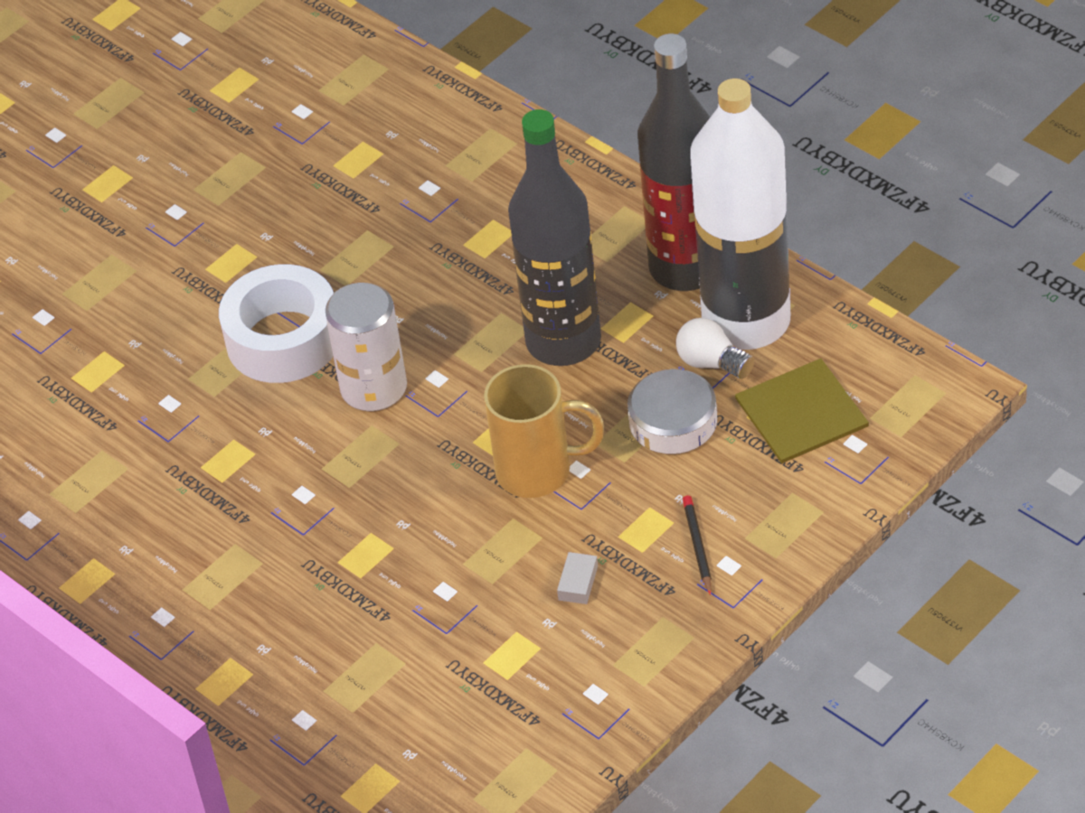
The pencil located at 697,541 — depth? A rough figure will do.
3.1m
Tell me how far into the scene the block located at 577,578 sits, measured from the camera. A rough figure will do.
3.0m
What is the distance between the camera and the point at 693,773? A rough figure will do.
3.7m
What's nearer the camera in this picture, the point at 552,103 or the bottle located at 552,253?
the bottle located at 552,253
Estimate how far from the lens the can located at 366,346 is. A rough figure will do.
3.1m
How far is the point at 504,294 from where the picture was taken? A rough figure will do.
3.3m
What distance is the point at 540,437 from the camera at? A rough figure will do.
3.1m
